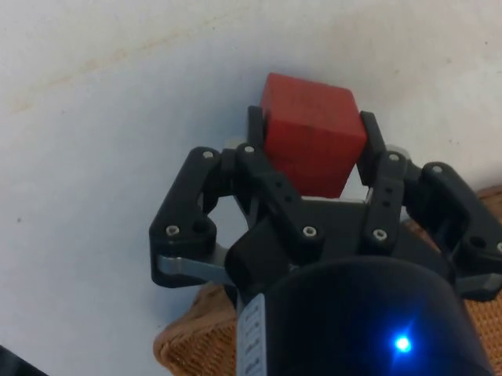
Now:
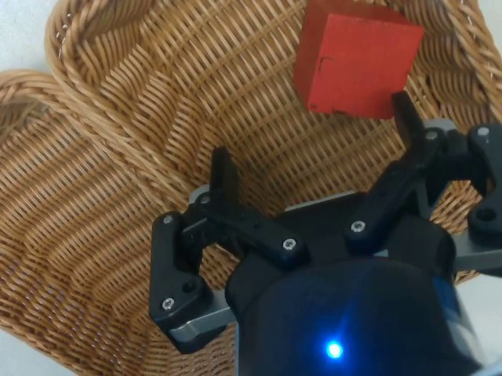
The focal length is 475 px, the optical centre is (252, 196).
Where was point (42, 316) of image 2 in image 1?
out of view
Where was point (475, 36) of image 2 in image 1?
out of view
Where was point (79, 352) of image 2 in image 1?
out of view
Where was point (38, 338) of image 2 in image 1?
out of view
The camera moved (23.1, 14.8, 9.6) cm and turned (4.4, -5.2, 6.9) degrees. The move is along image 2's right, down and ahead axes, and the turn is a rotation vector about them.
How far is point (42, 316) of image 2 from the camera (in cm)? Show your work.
Same point in image 1: out of view, so can't triangulate
Estimated depth ~ 39.2 cm
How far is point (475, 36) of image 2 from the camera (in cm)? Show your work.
Same point in image 1: out of view, so can't triangulate
Estimated depth ~ 24.8 cm
